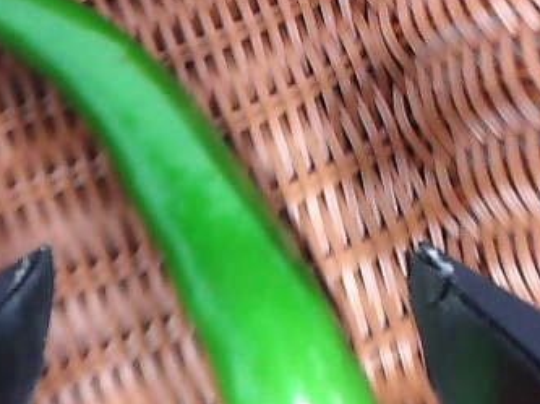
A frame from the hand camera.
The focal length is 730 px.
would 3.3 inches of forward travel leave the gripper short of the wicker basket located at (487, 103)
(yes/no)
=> No
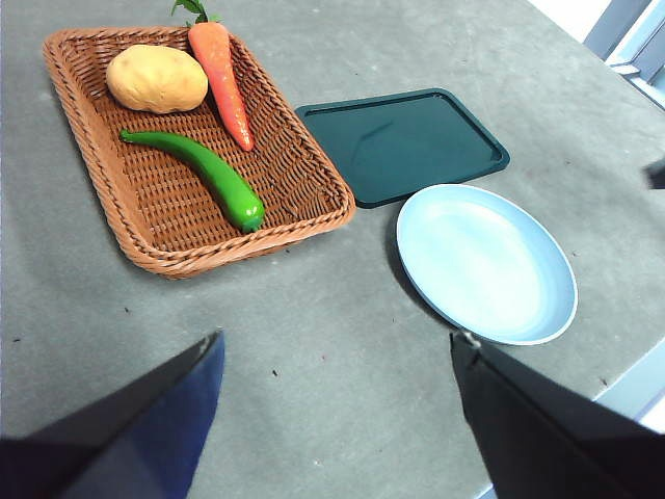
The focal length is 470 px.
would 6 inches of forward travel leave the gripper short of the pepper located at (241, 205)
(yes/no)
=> Yes
